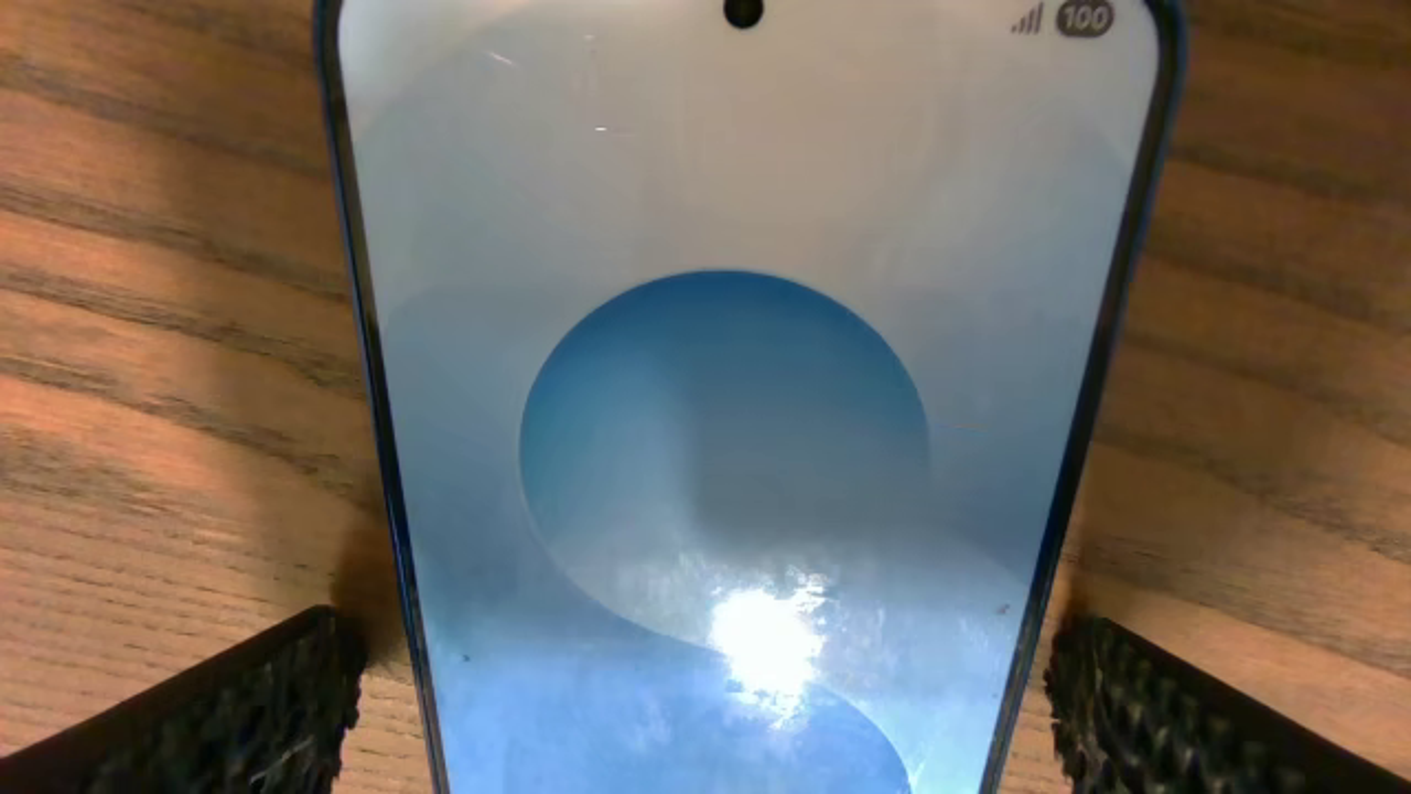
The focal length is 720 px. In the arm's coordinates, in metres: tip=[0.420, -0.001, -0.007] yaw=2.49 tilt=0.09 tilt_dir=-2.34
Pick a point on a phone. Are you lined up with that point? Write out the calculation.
Phone: at (741, 223)
Going straight down, the gripper lands at: (703, 651)
Offset right in the picture: about 0.003 m
Offset up in the picture: about 0.057 m
Picture right, in the arm's axes = (cos(yaw), sin(yaw)) = (cos(2.49), sin(2.49)) = (-0.795, 0.606)
Picture up, in the arm's axes = (-sin(yaw), cos(yaw)) = (-0.606, -0.795)
Move = offset right * picture right + offset up * picture up = 0.003 * (-0.795, 0.606) + 0.057 * (-0.606, -0.795) = (-0.037, -0.043) m
Goal = tip + move = (0.420, -0.001) + (-0.037, -0.043) = (0.383, -0.044) m
Distance to move = sqrt((-0.037)^2 + (-0.043)^2) = 0.057 m
Lined up (within 0.02 m)? 0.057 >= 0.02, so no
